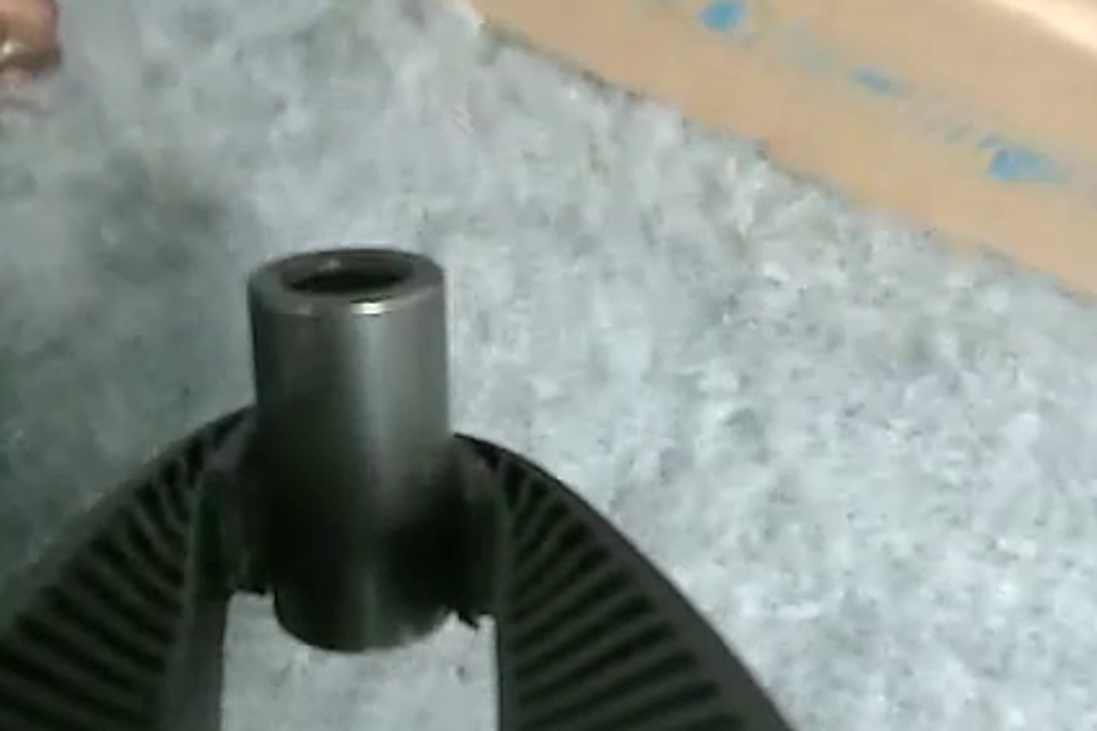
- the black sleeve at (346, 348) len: 1.6 inches.
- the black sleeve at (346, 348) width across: 0.9 inches.
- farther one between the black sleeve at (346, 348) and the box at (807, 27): The box.
